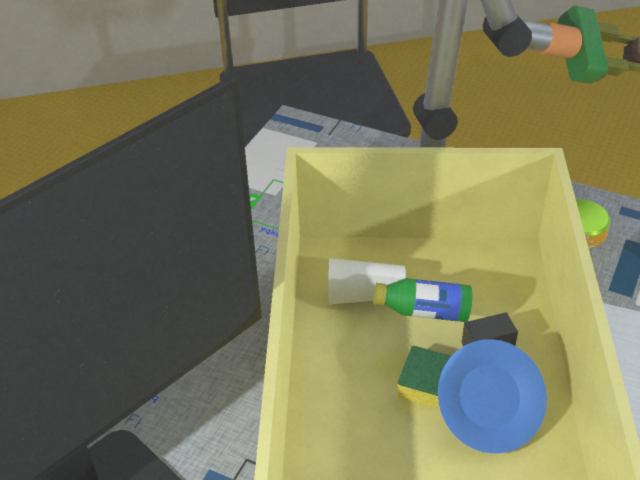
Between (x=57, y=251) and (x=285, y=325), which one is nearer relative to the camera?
(x=57, y=251)

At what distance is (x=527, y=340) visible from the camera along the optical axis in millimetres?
1275

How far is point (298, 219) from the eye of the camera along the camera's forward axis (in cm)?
140.5

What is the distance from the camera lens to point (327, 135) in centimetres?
164.0

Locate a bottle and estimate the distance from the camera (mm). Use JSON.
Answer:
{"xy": [426, 299], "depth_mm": 1214}

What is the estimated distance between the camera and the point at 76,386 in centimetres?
94.1

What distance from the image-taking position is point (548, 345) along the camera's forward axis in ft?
4.16

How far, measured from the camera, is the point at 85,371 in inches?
36.99

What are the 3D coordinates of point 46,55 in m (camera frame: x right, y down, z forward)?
(-0.954, -0.643, 3.175)

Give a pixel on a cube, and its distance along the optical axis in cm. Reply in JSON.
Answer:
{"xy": [632, 51], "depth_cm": 147.5}

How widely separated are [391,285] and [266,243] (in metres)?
0.28

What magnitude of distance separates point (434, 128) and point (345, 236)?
21.9 centimetres

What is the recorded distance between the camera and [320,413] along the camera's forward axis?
1.19m

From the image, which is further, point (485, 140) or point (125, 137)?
point (485, 140)

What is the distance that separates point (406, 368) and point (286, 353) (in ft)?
0.53

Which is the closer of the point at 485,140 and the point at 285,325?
the point at 285,325

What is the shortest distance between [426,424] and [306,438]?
0.16m

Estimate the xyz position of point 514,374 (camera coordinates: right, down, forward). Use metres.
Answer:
(0.249, 0.172, 1.167)

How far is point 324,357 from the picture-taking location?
4.137ft
